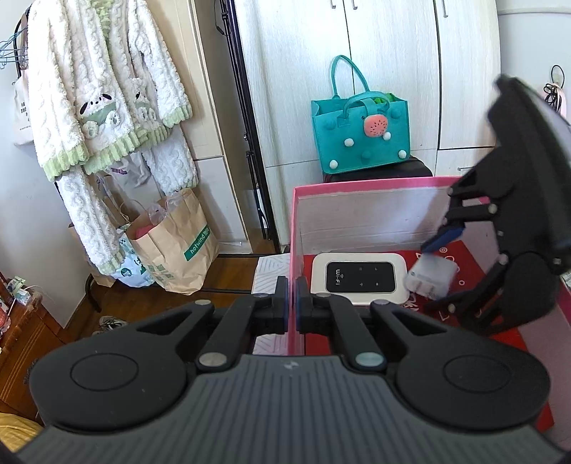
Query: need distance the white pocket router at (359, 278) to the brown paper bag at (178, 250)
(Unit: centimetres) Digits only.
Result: 80.0
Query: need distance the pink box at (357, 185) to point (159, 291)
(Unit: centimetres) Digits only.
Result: 122.7
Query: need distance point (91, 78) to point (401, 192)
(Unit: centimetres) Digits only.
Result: 76.0
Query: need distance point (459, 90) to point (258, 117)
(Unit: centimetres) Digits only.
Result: 79.4
